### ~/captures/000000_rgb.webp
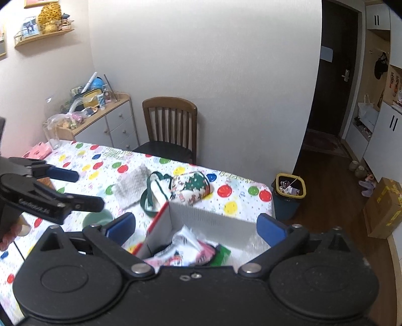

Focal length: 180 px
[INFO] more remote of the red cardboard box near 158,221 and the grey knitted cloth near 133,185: grey knitted cloth
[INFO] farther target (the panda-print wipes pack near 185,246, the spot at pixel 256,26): spot at pixel 256,26
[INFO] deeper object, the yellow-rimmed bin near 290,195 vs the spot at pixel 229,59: yellow-rimmed bin near 290,195
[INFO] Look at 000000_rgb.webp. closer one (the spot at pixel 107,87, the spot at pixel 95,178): spot at pixel 95,178
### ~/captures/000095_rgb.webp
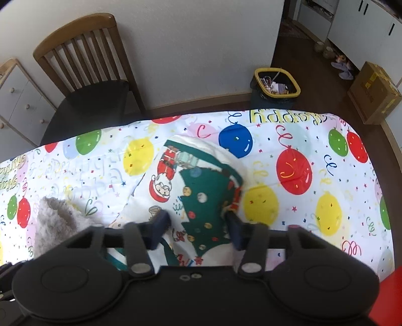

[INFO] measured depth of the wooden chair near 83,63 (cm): 63.2
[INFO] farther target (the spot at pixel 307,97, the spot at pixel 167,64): spot at pixel 307,97
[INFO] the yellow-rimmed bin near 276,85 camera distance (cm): 89.6
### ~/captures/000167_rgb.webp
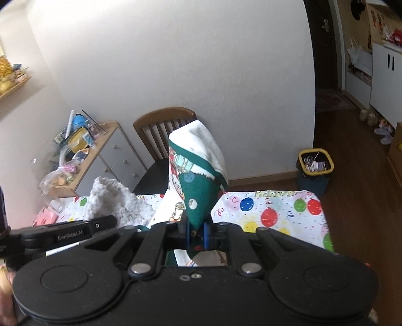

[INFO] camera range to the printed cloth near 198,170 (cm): 10.2
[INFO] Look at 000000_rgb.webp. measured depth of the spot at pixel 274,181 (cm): 128.2
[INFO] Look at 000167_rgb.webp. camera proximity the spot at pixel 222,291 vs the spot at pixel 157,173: spot at pixel 222,291
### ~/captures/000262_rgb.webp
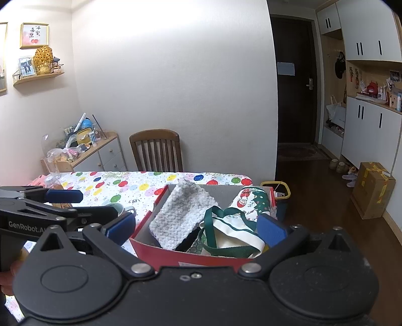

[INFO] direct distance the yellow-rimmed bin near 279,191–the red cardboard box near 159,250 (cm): 132.4
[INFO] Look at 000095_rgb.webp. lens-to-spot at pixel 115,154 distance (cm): 20.6
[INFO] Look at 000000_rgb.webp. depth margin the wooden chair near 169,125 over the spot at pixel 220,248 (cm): 100.1
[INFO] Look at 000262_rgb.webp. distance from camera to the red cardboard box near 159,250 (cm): 30.2
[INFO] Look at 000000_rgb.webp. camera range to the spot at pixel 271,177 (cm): 138.3
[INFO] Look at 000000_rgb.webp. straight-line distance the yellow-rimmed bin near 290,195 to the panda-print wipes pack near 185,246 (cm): 103.4
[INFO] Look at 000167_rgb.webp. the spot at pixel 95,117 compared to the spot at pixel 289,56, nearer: spot at pixel 289,56
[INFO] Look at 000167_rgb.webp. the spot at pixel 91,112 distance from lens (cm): 114.4
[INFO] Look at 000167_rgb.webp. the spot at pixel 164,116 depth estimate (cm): 107.8
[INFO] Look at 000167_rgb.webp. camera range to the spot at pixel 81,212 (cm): 67.3
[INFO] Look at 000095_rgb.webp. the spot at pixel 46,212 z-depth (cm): 13.8
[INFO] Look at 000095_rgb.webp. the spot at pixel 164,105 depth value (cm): 106.5
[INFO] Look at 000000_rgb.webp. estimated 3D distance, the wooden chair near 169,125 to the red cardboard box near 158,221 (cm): 107.6
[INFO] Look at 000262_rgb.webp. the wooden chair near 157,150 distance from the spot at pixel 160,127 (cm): 19.0
